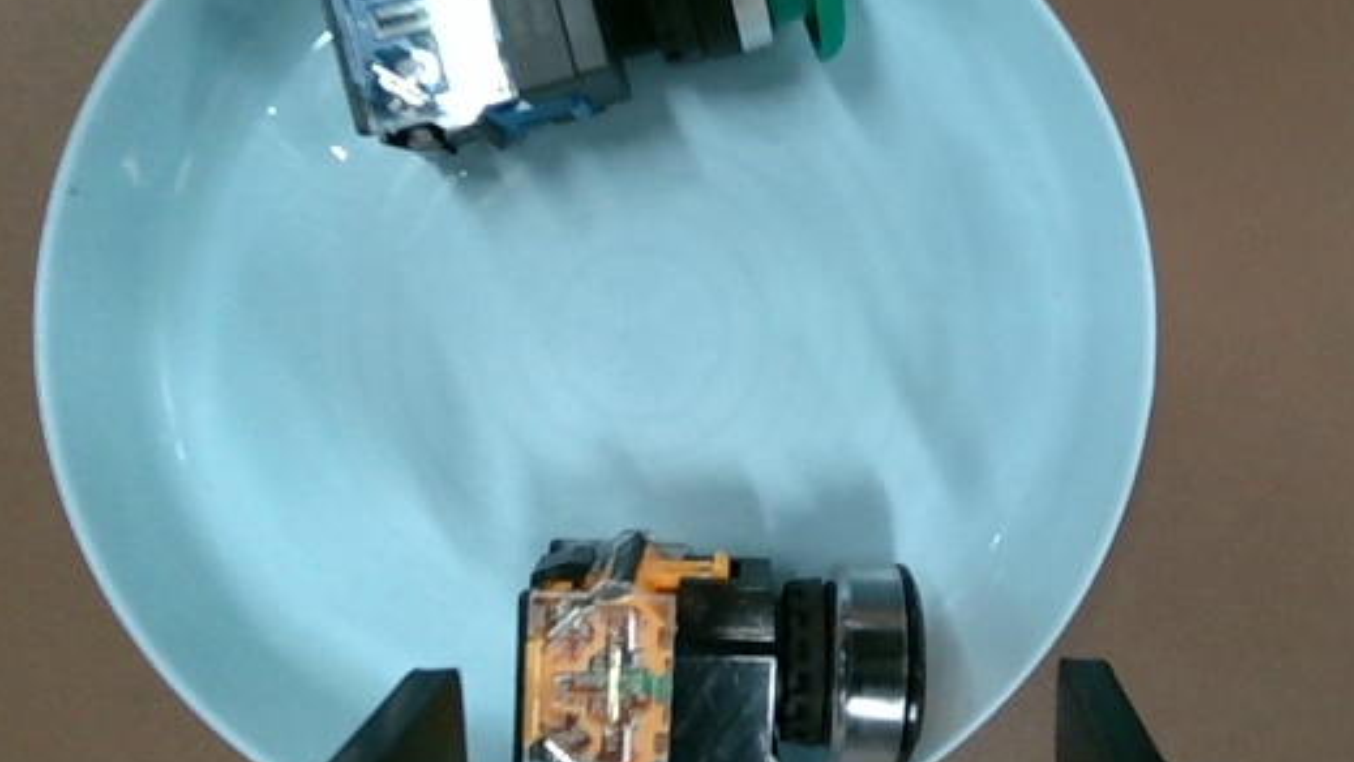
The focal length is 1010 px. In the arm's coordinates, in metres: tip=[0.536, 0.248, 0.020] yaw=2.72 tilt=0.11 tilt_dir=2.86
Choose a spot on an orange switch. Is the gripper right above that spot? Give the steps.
Orange switch: at (690, 671)
Where the gripper would land: (766, 679)
Offset right in the image ≈ -0.013 m
Offset up in the image ≈ 0.002 m
Image right, in the arm's axes = (cos(yaw), sin(yaw)) = (cos(2.72), sin(2.72)) = (-0.912, 0.409)
Image up, in the arm's axes = (-sin(yaw), cos(yaw)) = (-0.409, -0.912)
Move = offset right · image right + offset up · image up = -0.013 · (-0.912, 0.409) + 0.002 · (-0.409, -0.912) = (0.011, -0.007) m
Target = tip + move = (0.536, 0.248) + (0.011, -0.007) = (0.547, 0.241) m
Length of the move = √(0.011² + (-0.007)²) = 0.013 m
Lined up (within 0.02 m)? 0.013 < 0.02, so yes
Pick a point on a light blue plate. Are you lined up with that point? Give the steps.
Light blue plate: at (773, 343)
Where the gripper would land: (766, 679)
Offset right in the image ≈ 0.004 m
Offset up in the image ≈ 0.053 m
Image right, in the arm's axes = (cos(yaw), sin(yaw)) = (cos(2.72), sin(2.72)) = (-0.912, 0.409)
Image up, in the arm's axes = (-sin(yaw), cos(yaw)) = (-0.409, -0.912)
Move = offset right · image right + offset up · image up = 0.004 · (-0.912, 0.409) + 0.053 · (-0.409, -0.912) = (-0.025, -0.047) m
Target = tip + move = (0.536, 0.248) + (-0.025, -0.047) = (0.511, 0.201) m
Length of the move = √((-0.025)² + (-0.047)²) = 0.053 m
Lined up (within 0.02 m)? 0.053 ≥ 0.02, so no
